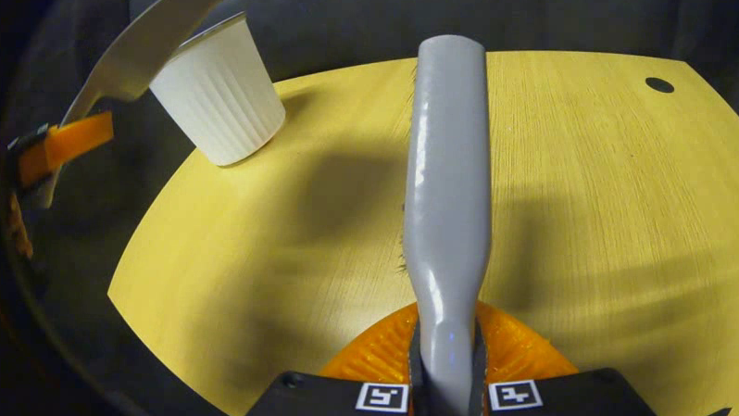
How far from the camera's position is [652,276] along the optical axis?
0.132 meters

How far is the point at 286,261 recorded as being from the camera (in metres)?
0.250

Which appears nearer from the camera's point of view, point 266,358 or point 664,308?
point 664,308

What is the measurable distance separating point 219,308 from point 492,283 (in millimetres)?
236

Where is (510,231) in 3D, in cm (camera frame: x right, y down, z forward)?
(9.8, 1.9, 19.7)

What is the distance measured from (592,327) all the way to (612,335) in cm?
1.6

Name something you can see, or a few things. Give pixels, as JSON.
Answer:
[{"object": "small broom", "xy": [445, 182]}, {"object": "dustpan", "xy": [149, 39]}, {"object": "bin", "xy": [219, 94]}, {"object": "yellow wooden table", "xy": [640, 229]}]

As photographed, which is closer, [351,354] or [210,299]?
[351,354]

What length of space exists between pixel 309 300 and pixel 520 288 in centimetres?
15.0

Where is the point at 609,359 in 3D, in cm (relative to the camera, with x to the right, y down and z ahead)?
(13.2, 10.5, 11.5)

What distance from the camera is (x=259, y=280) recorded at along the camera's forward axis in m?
0.247

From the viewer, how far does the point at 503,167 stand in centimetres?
23.5

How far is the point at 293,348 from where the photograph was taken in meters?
0.197

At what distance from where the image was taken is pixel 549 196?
0.203 m

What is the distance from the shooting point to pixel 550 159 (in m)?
0.224

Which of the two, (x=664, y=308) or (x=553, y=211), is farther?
(x=553, y=211)

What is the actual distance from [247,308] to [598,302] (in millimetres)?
264

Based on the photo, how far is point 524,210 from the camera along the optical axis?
0.203 meters
